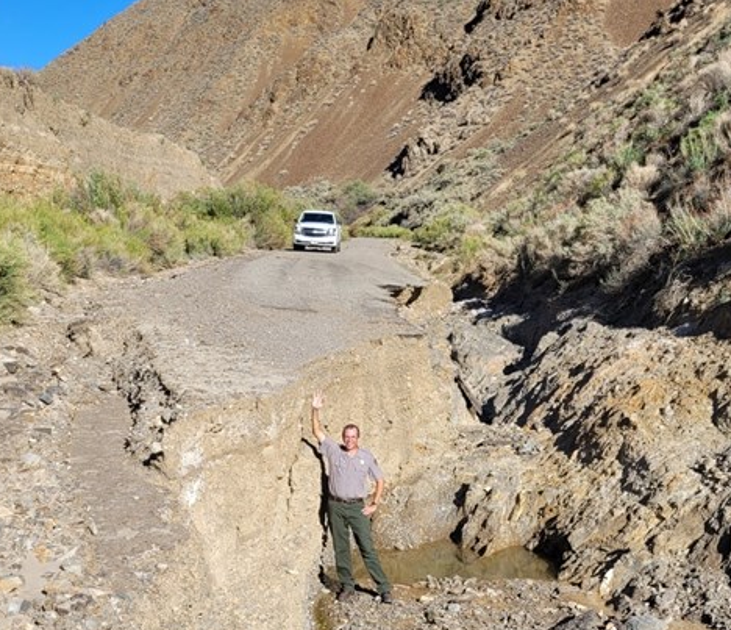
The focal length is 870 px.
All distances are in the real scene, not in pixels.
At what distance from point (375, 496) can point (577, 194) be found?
12.7m

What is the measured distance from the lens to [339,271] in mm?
19575

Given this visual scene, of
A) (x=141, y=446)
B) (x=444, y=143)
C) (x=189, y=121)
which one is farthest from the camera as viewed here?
(x=189, y=121)

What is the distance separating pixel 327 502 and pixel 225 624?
227 centimetres

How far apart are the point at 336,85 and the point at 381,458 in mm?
65915

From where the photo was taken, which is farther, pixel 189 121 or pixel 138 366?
pixel 189 121

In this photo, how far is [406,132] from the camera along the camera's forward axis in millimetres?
59589

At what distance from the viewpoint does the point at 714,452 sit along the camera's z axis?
7.40 m

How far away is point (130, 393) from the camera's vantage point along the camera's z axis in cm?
786

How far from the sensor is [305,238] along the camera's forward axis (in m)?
26.0

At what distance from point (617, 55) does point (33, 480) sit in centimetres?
4713

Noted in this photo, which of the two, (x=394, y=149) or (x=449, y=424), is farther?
(x=394, y=149)

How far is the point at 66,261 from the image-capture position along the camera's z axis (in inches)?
540

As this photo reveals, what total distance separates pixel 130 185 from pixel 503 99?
3100cm

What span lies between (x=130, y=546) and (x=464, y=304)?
1082 centimetres

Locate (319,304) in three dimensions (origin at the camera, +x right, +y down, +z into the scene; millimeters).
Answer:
(-723, -170, 13664)

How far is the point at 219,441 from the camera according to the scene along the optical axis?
6.84m

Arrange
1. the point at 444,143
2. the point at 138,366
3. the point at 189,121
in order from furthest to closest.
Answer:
the point at 189,121 > the point at 444,143 > the point at 138,366

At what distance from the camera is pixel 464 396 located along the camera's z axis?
1069cm

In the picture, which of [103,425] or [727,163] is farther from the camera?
[727,163]

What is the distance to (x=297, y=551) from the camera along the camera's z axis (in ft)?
23.0

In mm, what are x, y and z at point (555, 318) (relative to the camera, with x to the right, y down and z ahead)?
(2591, 44, 11885)

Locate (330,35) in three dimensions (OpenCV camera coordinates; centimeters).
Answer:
(-311, -2476, 7773)
